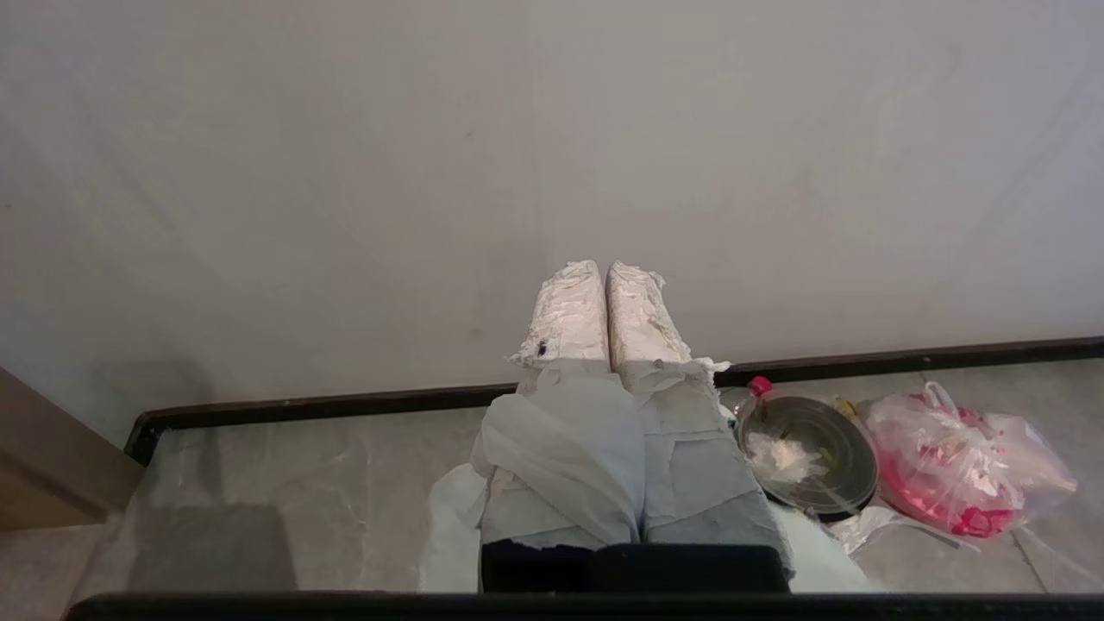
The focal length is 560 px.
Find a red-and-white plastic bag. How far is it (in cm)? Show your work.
Pixel: (975, 475)
Edge pixels: (868, 427), (1055, 504)
Size in pixels = √((1055 - 868)² + (504 - 427)²) = 202 px
Physical size ≈ 25.4 cm
Depth = focal length × physical size / size in pixels = 560 × 25.4 / 202 = 70.4 cm
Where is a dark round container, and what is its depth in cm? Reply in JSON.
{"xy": [830, 494], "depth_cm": 68.9}
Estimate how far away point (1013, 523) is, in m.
0.719
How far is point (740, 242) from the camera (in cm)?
66.5
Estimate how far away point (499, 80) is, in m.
0.494
